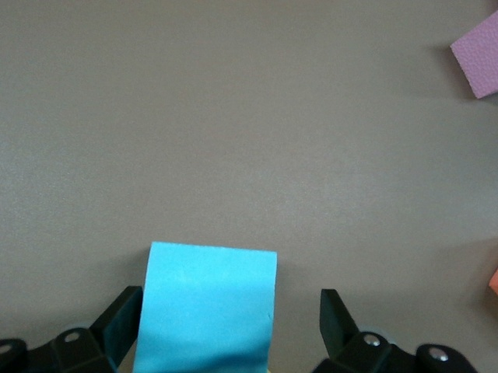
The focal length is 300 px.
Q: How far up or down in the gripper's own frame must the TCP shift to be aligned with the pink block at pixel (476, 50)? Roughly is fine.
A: up: 18 cm
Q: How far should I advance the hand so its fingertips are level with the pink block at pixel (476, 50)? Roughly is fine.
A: approx. 12 cm
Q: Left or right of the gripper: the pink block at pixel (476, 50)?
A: right
